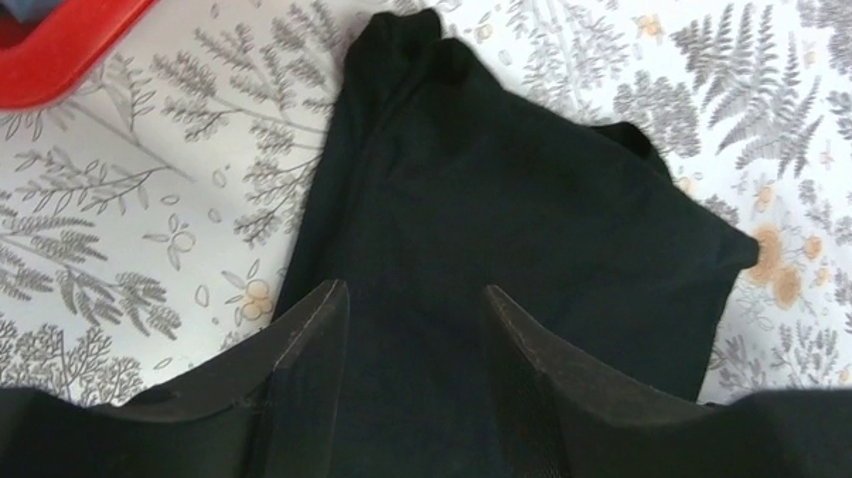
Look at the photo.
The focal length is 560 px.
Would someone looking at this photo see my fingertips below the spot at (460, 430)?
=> no
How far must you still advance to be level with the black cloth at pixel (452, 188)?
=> 9.9 centimeters
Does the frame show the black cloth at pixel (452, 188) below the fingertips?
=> no
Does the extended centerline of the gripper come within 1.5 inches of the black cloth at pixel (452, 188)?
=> no
